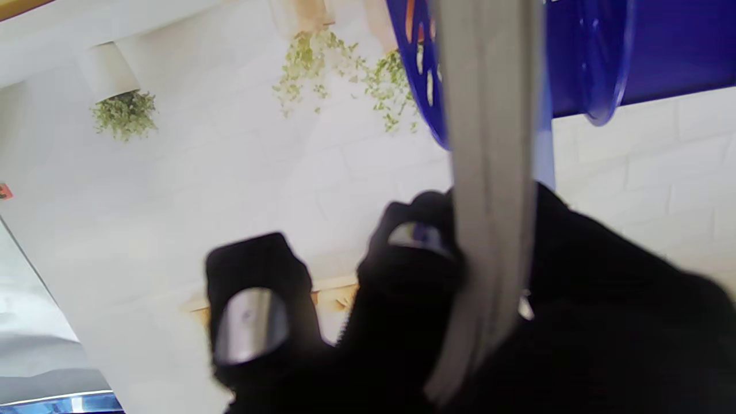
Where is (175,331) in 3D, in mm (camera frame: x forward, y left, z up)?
(551, 333, -219)

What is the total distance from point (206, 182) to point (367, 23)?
0.946 ft

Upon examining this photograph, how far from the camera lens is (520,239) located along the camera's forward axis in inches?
2.78

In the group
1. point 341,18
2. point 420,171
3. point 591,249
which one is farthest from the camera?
point 420,171

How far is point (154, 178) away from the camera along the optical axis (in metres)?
0.423

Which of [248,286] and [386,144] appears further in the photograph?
[386,144]

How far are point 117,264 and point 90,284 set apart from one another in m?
0.064

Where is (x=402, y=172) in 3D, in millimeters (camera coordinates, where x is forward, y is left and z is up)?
(433, -55, 49)

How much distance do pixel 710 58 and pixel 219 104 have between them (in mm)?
433

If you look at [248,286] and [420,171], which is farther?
[420,171]

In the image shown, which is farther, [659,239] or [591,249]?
[659,239]

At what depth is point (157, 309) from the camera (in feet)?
1.737

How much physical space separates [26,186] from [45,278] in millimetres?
159

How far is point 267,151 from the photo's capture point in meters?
0.409

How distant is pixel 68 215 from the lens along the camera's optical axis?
0.454m

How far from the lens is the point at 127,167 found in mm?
416

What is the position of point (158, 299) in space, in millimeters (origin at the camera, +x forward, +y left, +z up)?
(522, 343, -153)

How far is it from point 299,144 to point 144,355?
504 millimetres

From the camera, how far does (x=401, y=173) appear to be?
1.425ft

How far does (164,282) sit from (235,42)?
0.389 m

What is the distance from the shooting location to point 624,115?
15.49 inches

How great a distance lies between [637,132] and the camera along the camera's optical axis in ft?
1.305

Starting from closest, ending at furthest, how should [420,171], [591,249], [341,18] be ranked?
[591,249], [341,18], [420,171]
